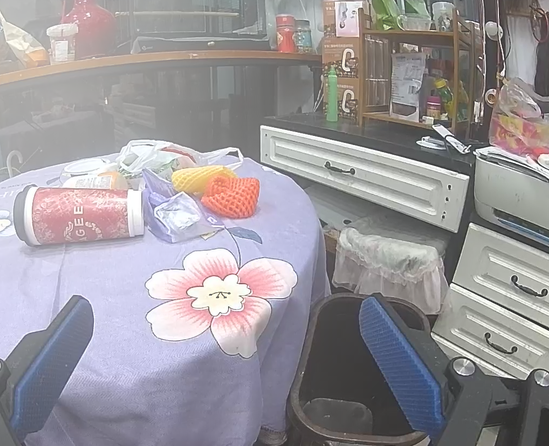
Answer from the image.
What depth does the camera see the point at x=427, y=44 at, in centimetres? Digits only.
88.9

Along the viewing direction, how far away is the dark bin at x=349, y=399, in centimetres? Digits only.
68.4

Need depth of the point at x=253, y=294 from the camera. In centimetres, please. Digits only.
33.0

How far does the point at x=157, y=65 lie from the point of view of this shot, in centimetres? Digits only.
95.1

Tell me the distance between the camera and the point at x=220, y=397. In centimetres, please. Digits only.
27.3

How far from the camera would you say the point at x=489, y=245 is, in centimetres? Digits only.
69.0

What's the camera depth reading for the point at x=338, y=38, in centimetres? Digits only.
111.0

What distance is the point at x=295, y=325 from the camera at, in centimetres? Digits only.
36.5

